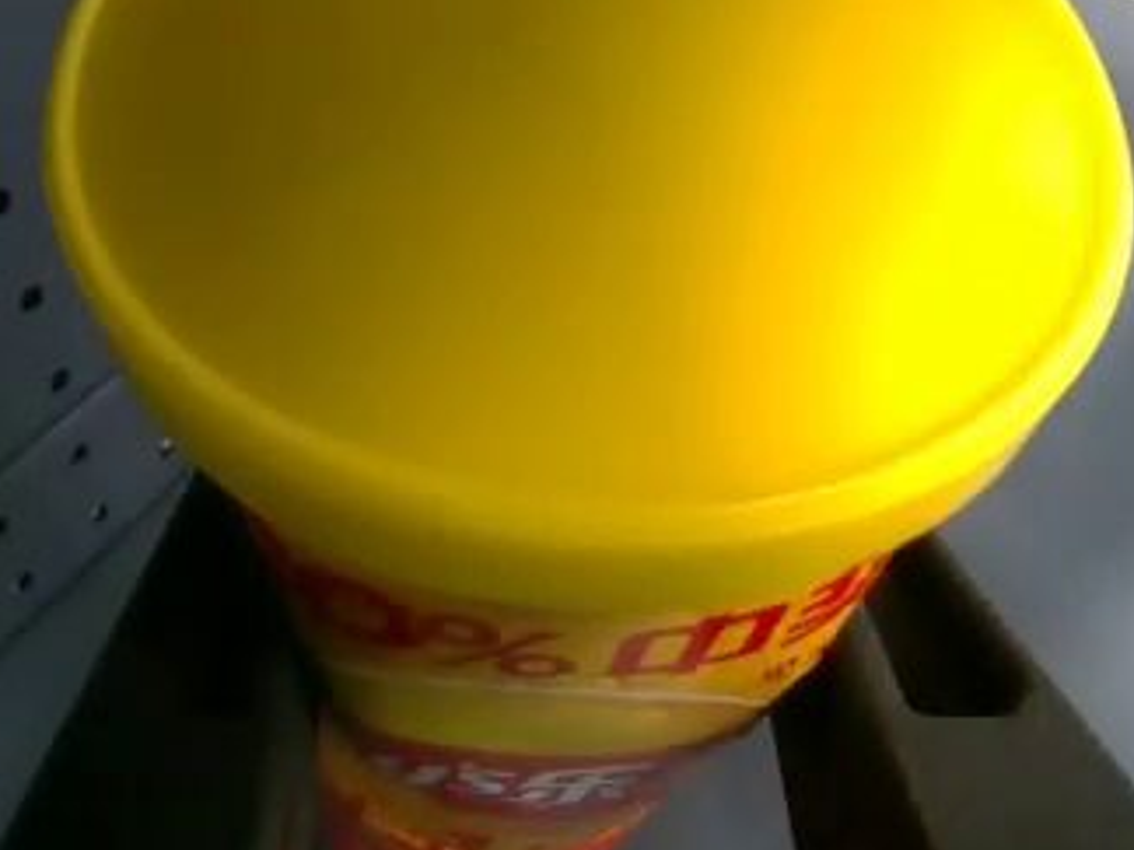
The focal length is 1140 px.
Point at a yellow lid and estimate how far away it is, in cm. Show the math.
Location: (589, 152)
Edges: (50, 185), (1128, 185)
Size in the image = 1128 - 50 = 1078 px
True size ~ 6.2 cm
Depth = focal length * true size / size in the image = 1140 * 6.2 / 1078 = 6.6 cm
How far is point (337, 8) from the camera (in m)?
0.07
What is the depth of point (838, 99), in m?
0.07
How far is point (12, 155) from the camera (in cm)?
22.3
